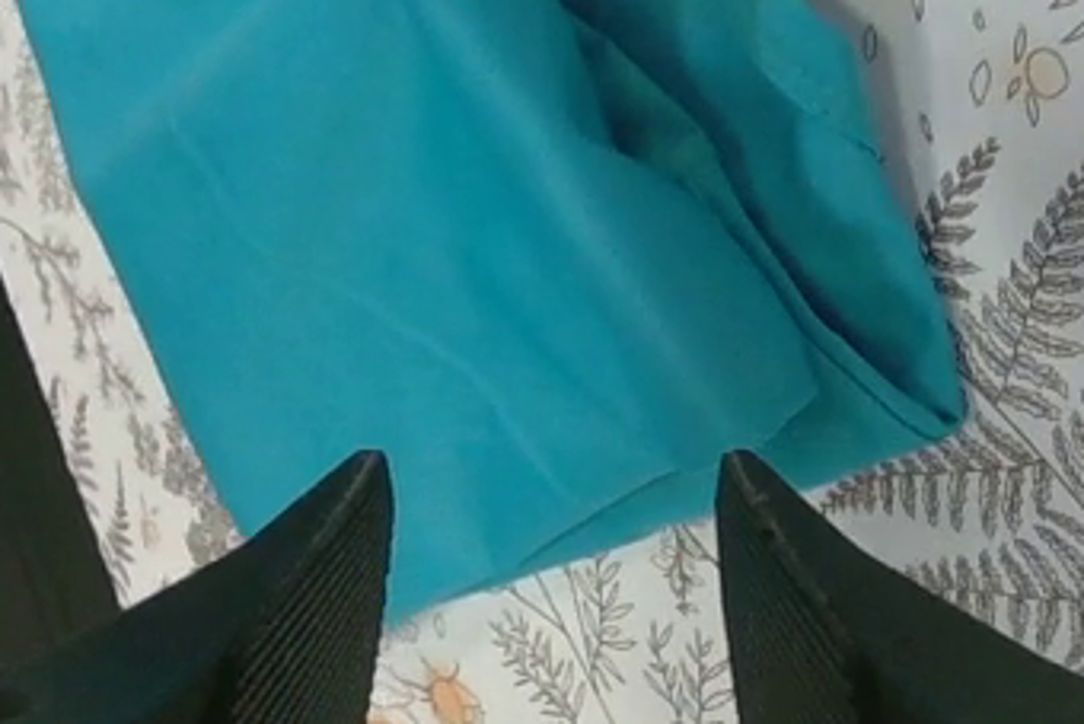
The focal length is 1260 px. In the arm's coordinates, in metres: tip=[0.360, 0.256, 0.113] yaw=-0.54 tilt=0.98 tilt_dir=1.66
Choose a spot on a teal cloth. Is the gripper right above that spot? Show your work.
Teal cloth: at (537, 129)
Going straight down, the gripper lands at: (896, 380)
Gap right in the picture ~ -0.037 m
Gap up in the picture ~ 0.042 m
Picture right, in the arm's axes = (cos(yaw), sin(yaw)) = (cos(-0.54), sin(-0.54)) = (0.858, -0.514)
Picture up, in the arm's axes = (-sin(yaw), cos(yaw)) = (0.514, 0.858)
Move = gap right * picture right + gap up * picture up = -0.037 * (0.858, -0.514) + 0.042 * (0.514, 0.858) = (-0.010, 0.055) m
Goal = tip + move = (0.360, 0.256) + (-0.010, 0.055) = (0.350, 0.311) m
Distance to move = sqrt((-0.010)**2 + 0.055**2) = 0.056 m
Lined up (within 0.02 m)? 0.056 >= 0.02, so no
